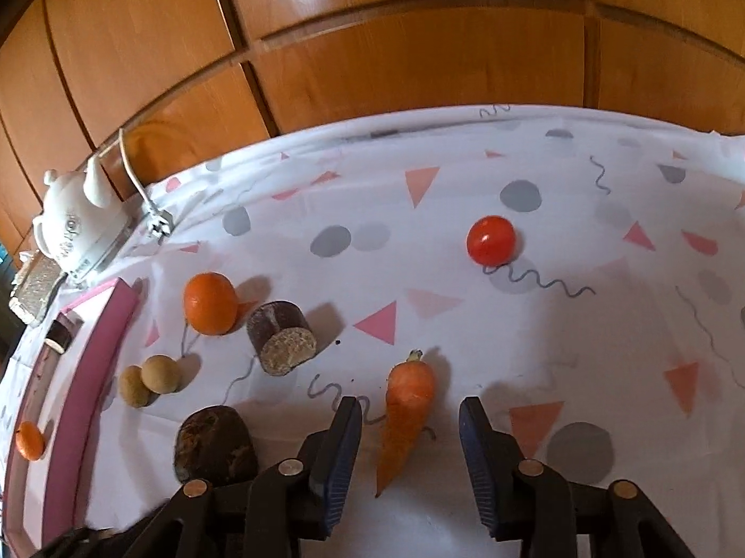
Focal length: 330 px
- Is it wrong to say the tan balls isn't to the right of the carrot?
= no
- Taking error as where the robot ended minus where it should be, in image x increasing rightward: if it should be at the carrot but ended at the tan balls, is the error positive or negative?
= negative
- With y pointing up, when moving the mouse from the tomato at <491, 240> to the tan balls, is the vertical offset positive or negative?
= negative
